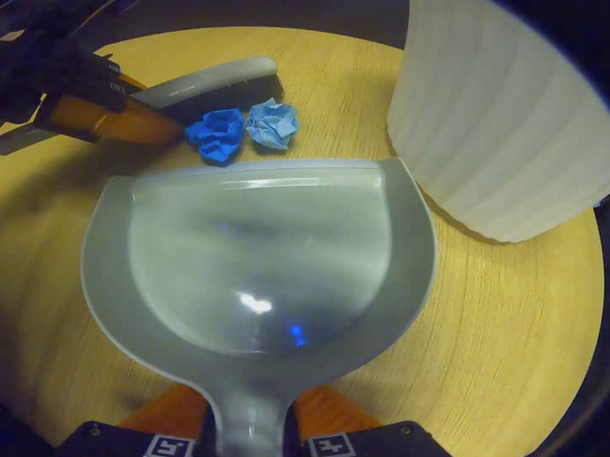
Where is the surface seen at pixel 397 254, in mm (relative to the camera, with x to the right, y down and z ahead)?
(58, 16, 158)

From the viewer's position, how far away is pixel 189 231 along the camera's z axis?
0.538 ft

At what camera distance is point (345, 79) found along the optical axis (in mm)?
268

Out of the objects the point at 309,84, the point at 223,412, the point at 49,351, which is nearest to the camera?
the point at 223,412

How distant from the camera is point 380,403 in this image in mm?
128

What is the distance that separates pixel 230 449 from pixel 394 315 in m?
0.11

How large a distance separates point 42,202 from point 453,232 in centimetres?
37.5

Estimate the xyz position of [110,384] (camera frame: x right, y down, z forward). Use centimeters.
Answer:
(-12.7, 12.0, 11.5)

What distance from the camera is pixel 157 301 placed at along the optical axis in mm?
141

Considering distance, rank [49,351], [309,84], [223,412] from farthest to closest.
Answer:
[309,84], [49,351], [223,412]

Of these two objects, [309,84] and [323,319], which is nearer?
[323,319]

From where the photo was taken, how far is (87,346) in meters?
0.12

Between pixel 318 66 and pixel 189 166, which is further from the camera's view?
pixel 318 66

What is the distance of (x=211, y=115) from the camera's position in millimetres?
183

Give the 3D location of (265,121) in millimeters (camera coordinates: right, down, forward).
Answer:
(-26, -90, 184)

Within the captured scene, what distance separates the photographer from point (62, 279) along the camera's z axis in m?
0.14

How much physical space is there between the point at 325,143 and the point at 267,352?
0.18 m

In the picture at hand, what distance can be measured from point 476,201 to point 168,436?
0.706ft

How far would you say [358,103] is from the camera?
247mm

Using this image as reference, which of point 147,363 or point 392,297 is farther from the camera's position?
point 392,297

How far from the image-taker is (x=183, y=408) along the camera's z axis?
0.08 m

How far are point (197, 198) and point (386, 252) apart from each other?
132 mm

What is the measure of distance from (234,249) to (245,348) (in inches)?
2.73
